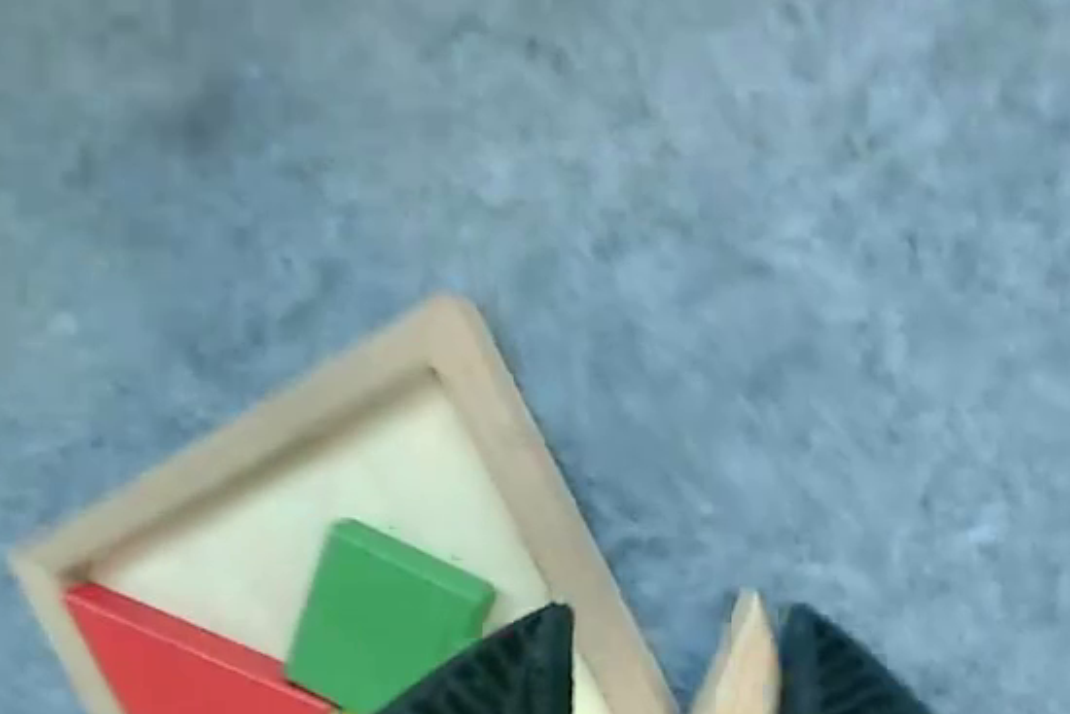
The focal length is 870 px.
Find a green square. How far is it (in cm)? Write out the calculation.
Location: (393, 611)
Edges: (345, 711), (420, 550)
Apparent size = √((420 - 345)² + (711 - 550)²) = 178 px
Real size ≈ 3.7 cm
Depth = focal length · real size / apparent size = 870 · 3.7 / 178 = 18.1 cm
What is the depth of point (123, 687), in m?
0.188
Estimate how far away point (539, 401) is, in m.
0.168
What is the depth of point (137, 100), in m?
0.181
